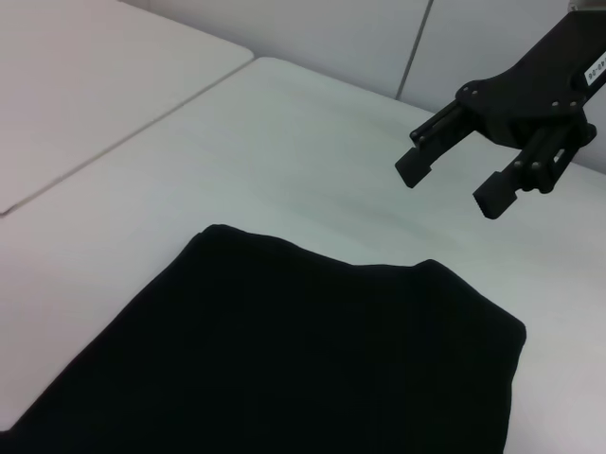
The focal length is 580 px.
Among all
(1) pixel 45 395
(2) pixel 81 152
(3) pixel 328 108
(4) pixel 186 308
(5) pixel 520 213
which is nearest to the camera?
(1) pixel 45 395

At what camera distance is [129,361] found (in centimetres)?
33.8

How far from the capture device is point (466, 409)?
14.34 inches

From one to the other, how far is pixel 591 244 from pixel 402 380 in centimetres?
32.5

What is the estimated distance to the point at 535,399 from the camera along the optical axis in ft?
1.29

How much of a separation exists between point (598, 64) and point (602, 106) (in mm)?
425

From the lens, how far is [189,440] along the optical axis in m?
0.31

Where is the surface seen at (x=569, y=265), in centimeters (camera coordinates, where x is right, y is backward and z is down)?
(25.5, -54.5, 3.2)

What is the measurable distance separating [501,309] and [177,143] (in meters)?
0.33

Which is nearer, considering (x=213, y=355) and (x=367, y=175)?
(x=213, y=355)

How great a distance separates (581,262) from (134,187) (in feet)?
1.37

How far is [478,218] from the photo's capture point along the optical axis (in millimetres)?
580

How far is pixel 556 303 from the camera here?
49.1 cm

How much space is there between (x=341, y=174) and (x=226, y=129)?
0.13 meters

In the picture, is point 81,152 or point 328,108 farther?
point 328,108

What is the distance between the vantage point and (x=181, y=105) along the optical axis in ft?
2.07

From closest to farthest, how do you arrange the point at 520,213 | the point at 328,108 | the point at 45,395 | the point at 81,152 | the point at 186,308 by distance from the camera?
the point at 45,395
the point at 186,308
the point at 81,152
the point at 520,213
the point at 328,108

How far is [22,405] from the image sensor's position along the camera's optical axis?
308mm

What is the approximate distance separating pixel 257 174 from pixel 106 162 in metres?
0.14

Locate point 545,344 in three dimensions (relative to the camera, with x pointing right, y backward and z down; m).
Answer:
(0.190, -0.444, 0.087)

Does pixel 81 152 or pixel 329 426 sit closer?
pixel 329 426

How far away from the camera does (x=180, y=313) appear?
377 millimetres

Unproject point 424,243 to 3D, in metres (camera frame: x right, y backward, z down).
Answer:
(0.116, -0.522, 0.012)
